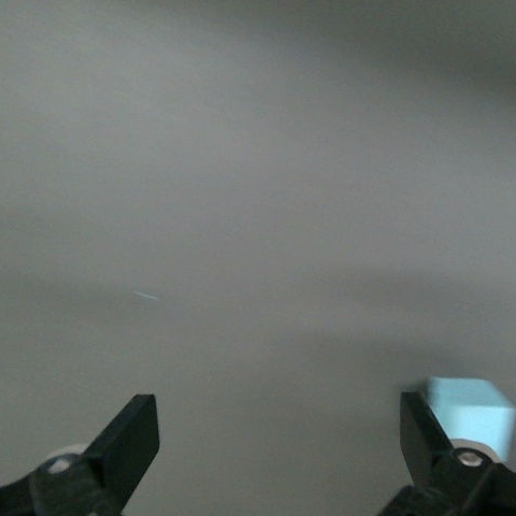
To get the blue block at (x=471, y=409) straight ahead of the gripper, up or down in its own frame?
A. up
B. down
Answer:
B
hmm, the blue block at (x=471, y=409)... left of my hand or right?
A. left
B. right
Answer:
B
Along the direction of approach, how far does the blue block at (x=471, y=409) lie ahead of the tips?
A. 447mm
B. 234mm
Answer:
B
